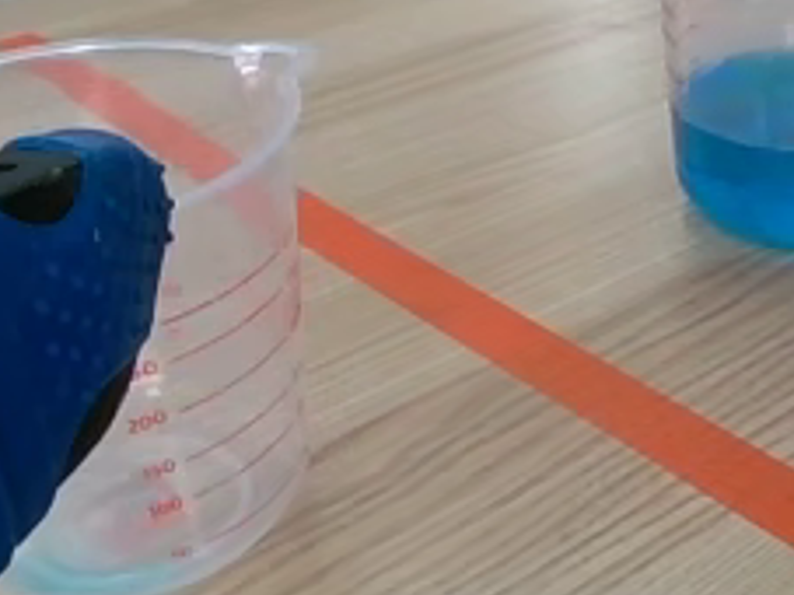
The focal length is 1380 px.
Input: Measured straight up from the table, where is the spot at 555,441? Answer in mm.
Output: 0 millimeters.
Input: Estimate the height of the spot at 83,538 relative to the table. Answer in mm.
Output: 22 millimeters.
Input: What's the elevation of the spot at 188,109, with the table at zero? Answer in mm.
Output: 78 millimeters.
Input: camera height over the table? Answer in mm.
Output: 183 millimeters.
